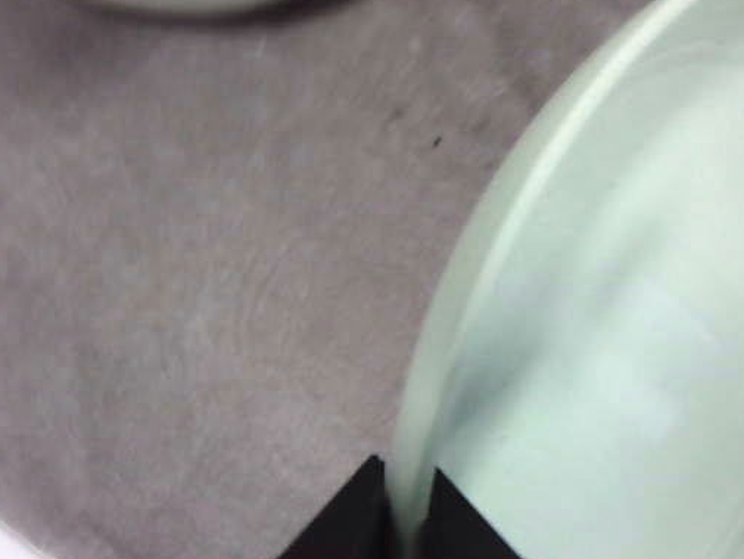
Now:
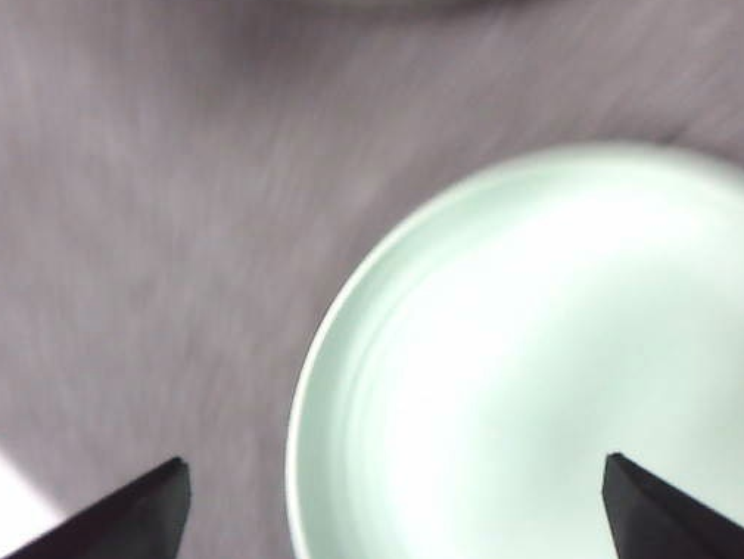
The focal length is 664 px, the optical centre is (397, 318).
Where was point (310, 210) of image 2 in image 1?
[116, 167]
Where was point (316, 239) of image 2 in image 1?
[122, 190]
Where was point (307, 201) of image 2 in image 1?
[113, 161]
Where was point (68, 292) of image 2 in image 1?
out of view
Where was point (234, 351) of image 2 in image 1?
[50, 282]
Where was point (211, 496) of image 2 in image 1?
[29, 403]
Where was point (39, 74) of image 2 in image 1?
out of view
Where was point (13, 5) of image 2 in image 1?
out of view
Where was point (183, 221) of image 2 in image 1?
[2, 179]
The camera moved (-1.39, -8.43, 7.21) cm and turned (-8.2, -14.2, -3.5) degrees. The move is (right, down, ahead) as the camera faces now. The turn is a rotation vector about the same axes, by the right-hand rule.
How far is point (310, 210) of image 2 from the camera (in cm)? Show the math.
Match in image 1: (116, 167)
Lens distortion: small
Corrected for the turn = (116, 167) rotated by (8.2, 14.2, 3.5) degrees = (299, 65)
Shift in y = 65 − 210 = -145 px
Pixels from centre = 65 − 318 = -253 px
Depth = (focal length × move down − pixels from centre × move ahead) ÷ shift = (664 × (-8.43) − (-253) × 7.21) ÷ (-145) = (-5597.52 − (-1824.13)) ÷ (-145) = -3773.39 ÷ (-145) = 26.0 cm
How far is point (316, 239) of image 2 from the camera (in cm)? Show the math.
Match in image 1: (122, 190)
Lens distortion: small
Corrected for the turn = (122, 190) rotated by (8.2, 14.2, 3.5) degrees = (304, 88)
Shift in y = 88 − 239 = -151 px
Pixels from centre = 88 − 318 = -230 px
Depth = (focal length × move down − pixels from centre × move ahead) ÷ shift = (664 × (-8.43) − (-230) × 7.21) ÷ (-151) = (-5597.52 − (-1658.3)) ÷ (-151) = -3939.22 ÷ (-151) = 26.1 cm
